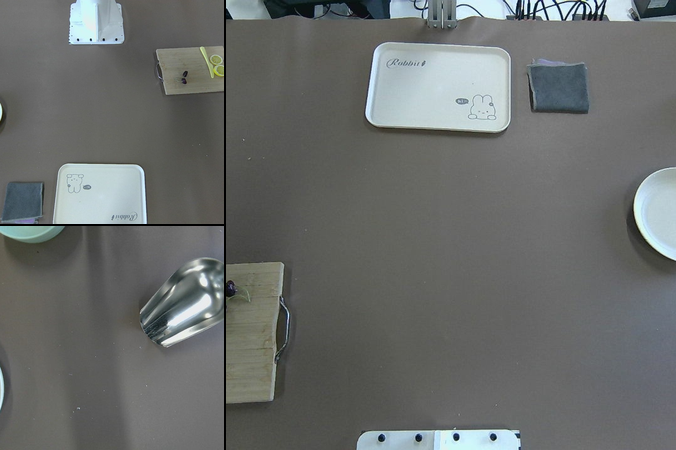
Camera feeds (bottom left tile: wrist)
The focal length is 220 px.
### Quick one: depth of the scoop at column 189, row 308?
It's roughly 12.4in from the lens.

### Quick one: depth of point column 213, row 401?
It's roughly 13.2in from the lens.

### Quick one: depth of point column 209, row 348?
It's roughly 13.3in from the lens.

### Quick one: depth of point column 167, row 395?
It's roughly 13.6in from the lens.

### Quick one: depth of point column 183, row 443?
It's roughly 13.5in from the lens.

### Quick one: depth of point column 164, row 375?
It's roughly 13.6in from the lens.

